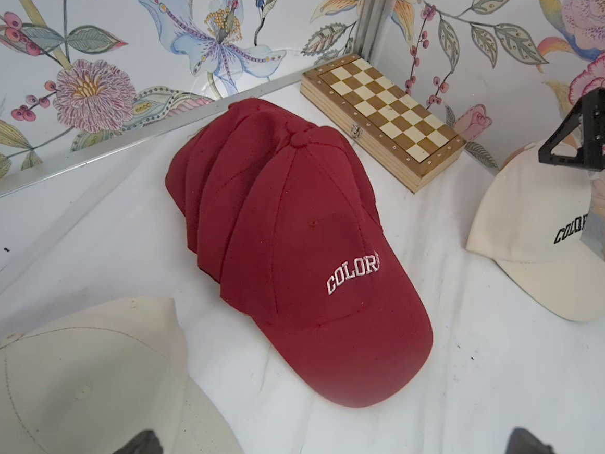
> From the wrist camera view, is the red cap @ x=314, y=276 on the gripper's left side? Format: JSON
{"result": true}
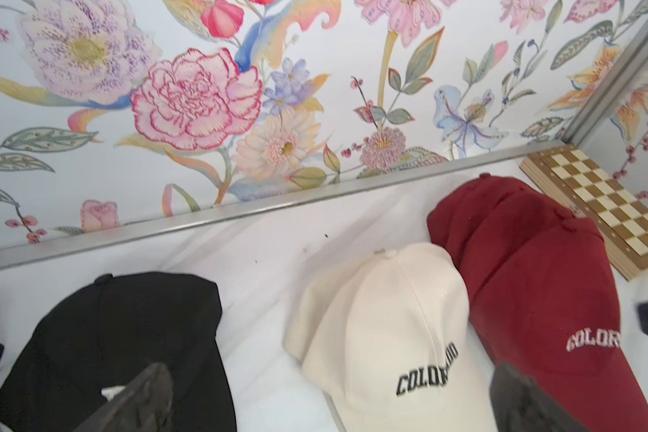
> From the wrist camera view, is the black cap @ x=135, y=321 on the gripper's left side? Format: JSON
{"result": true}
